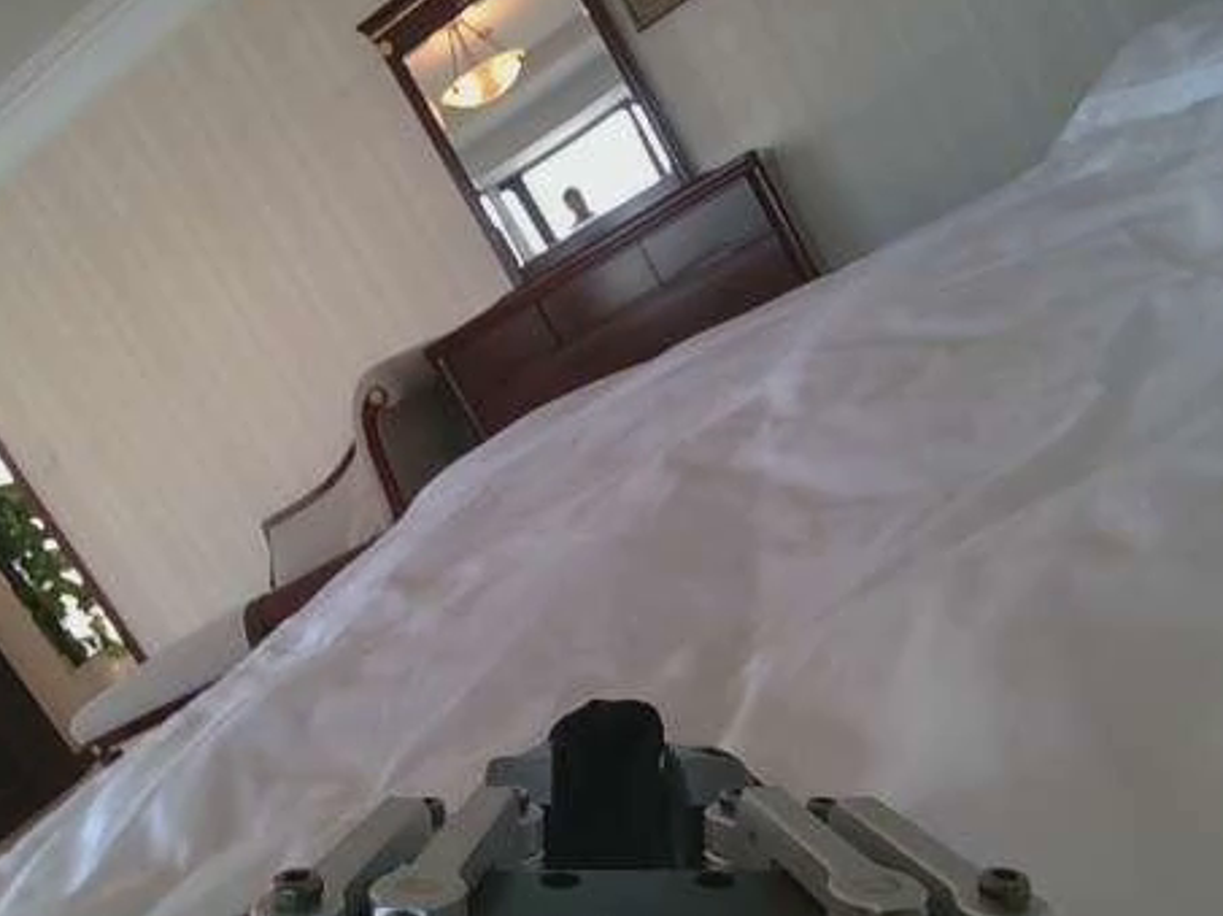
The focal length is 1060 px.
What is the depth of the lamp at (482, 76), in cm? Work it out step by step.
Physical size ~ 22.9 cm
Edge pixels: (480, 105), (486, 30)
Size in pixels = sqrt((486 - 480)**2 + (105 - 30)**2) = 75 px
Distance from the camera = focal length * physical size / size in pixels = 1060 * 22.9 / 75 = 323.7 cm
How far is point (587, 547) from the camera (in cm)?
66.5
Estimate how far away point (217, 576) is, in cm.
440.2
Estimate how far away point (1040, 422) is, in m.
0.48
